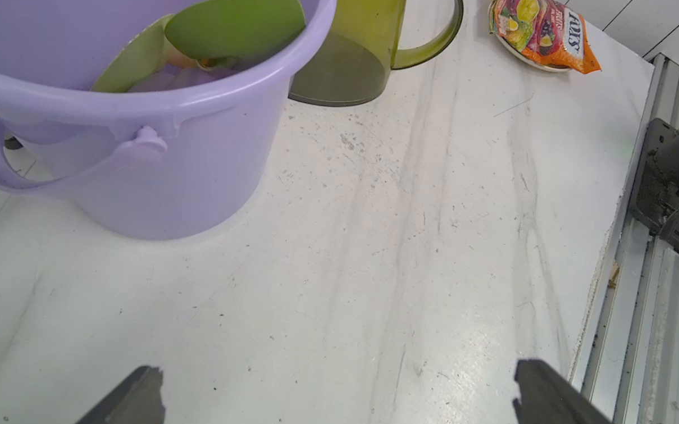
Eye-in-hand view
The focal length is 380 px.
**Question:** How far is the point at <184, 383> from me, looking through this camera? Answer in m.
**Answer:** 0.260 m

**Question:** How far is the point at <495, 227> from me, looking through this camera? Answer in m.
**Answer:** 0.389 m

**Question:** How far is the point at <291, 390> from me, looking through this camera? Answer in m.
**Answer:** 0.277 m

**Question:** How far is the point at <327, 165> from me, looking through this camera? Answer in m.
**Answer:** 0.363 m

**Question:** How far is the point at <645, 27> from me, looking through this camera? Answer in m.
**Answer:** 0.630 m

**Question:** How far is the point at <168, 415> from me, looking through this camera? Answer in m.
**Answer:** 0.251 m

